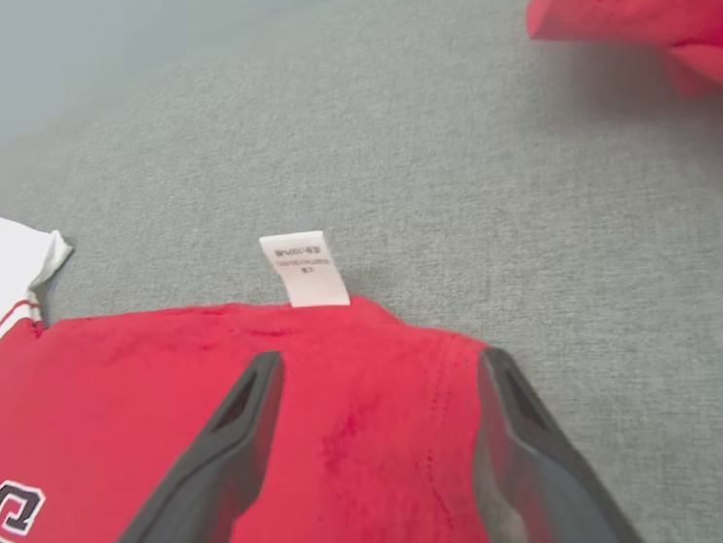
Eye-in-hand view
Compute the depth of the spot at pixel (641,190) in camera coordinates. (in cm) 16.0
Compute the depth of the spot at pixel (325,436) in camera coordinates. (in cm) 15.9
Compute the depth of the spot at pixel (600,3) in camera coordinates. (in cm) 13.3
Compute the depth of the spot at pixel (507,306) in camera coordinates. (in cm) 16.3
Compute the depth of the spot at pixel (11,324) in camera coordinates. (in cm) 28.1
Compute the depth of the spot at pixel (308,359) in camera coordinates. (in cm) 17.6
